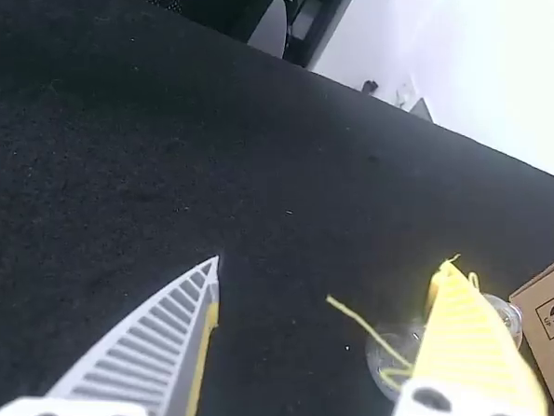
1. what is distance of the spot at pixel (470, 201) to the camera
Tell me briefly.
Looking through the camera, the spot at pixel (470, 201) is about 38.7 centimetres away.
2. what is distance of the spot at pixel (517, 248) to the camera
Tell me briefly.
Looking through the camera, the spot at pixel (517, 248) is about 36.6 centimetres away.
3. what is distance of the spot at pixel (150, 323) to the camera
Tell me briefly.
Looking through the camera, the spot at pixel (150, 323) is about 9.9 centimetres away.
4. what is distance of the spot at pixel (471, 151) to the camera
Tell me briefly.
Looking through the camera, the spot at pixel (471, 151) is about 45.4 centimetres away.
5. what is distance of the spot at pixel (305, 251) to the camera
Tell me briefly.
Looking through the camera, the spot at pixel (305, 251) is about 26.0 centimetres away.
